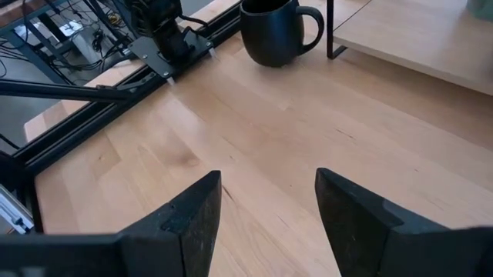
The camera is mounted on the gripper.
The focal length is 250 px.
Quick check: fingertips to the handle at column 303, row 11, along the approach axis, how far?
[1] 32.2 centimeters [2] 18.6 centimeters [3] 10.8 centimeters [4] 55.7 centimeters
[1] 32.2 centimeters
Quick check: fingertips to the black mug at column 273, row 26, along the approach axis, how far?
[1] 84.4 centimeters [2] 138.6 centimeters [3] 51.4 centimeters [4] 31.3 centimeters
[4] 31.3 centimeters
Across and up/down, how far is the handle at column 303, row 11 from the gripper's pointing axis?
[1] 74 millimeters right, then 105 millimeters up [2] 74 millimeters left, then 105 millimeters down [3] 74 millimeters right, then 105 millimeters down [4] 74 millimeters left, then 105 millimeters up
[1] 74 millimeters right, then 105 millimeters up
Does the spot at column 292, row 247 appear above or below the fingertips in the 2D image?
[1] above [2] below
[2] below
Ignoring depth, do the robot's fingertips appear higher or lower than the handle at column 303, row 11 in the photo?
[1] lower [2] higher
[1] lower
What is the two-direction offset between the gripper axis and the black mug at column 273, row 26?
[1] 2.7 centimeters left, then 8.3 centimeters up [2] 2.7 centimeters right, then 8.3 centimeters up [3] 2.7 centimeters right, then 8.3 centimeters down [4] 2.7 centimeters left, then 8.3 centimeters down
[2] 2.7 centimeters right, then 8.3 centimeters up
